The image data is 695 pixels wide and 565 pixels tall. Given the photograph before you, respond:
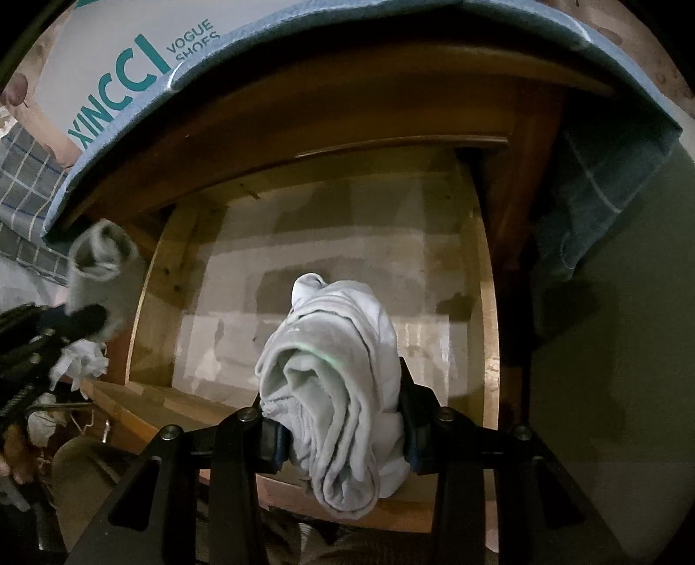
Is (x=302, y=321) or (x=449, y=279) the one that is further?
(x=449, y=279)

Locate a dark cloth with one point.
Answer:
(608, 191)

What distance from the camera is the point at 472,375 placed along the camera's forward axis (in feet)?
0.583

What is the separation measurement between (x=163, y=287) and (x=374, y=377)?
1.030ft

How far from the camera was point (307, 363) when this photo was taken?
80 mm

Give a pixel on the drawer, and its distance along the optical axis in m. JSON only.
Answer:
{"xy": [487, 330], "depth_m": 0.149}

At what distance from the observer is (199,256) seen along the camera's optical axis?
338 mm

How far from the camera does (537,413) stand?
0.260 meters

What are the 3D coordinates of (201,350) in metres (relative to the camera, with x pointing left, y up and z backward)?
(0.174, -0.067, -0.283)

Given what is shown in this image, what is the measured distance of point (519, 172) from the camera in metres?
0.130

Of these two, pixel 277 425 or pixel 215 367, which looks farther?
pixel 215 367

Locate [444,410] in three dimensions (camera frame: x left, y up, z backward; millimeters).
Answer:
(-34, -40, -81)

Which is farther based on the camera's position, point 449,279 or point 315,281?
point 449,279

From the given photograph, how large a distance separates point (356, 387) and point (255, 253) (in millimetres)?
269

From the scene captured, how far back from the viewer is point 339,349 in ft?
0.272

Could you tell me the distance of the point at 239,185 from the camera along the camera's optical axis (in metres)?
0.315

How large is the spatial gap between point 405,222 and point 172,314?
12.04 inches

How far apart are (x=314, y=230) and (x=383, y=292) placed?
111 mm

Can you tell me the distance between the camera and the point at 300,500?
8.9 cm
